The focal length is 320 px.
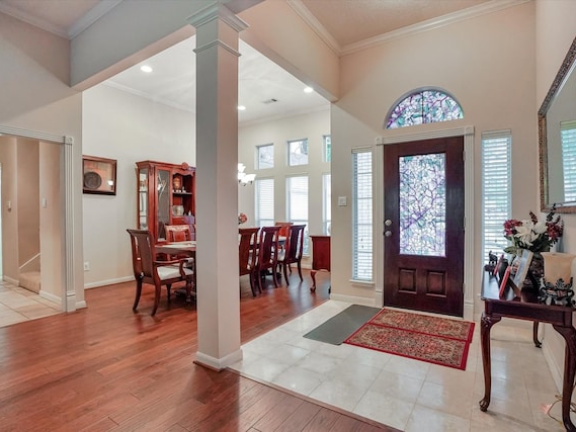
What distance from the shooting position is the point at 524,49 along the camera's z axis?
9.85 feet

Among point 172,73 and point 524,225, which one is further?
point 172,73

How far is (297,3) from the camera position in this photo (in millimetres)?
3132

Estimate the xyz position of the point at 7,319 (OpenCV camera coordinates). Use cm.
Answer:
(-306, 113, 351)

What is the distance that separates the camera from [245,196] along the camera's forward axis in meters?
7.36

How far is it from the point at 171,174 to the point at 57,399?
421 centimetres

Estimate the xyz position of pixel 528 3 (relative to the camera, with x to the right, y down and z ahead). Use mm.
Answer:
(2330, -2054, 2998)

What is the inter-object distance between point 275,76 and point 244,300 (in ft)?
11.0

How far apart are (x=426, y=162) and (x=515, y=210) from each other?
3.25 feet

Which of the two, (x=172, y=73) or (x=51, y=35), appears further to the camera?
(x=172, y=73)

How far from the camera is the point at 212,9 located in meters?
2.27

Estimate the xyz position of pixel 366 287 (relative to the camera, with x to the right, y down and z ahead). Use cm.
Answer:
(99, 90, 392)

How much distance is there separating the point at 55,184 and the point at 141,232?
53.3 inches

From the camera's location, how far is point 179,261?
3.90 m

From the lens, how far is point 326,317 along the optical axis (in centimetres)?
347

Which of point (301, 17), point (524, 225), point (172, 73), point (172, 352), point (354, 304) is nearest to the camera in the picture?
point (524, 225)

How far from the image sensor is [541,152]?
246cm

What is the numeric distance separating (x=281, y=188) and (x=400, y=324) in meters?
4.16

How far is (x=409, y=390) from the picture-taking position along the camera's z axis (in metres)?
2.02

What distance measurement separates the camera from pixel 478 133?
10.6 ft

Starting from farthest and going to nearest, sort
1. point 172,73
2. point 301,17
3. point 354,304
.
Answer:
point 172,73
point 354,304
point 301,17

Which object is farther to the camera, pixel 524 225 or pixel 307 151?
pixel 307 151

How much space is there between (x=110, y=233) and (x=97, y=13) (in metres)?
3.20
